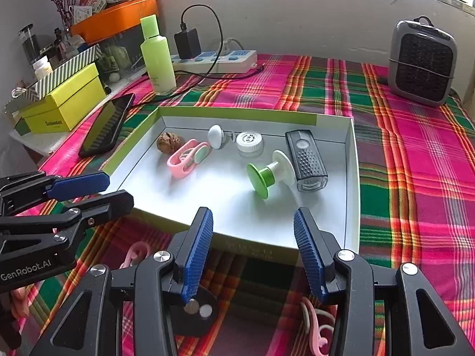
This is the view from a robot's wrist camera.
Taking the top-left corner as the origin, which would have the maximum y pixel coordinate, the dark grater at pixel <306, 159> or the round black disc at pixel <199, 314>?
Answer: the round black disc
If the gripper always grabs whichever remaining object is closest to the camera, would it grab the dark grater at pixel <306, 159> later than the round black disc at pixel <199, 314>?
Answer: yes
Tearing strips off a print of this image starting at its top, which of the round black disc at pixel <199, 314> or the dark grater at pixel <306, 159> is torn away first?
Answer: the dark grater
Should a gripper that must stay clear of the dark grater at pixel <306, 159> avoid moving left from the round black disc at pixel <199, 314>, as seen by the camera?
Answer: no
Pulled directly away from the camera, would the dark grater at pixel <306, 159> lead the way ahead of the round black disc at pixel <199, 314>?
Answer: yes
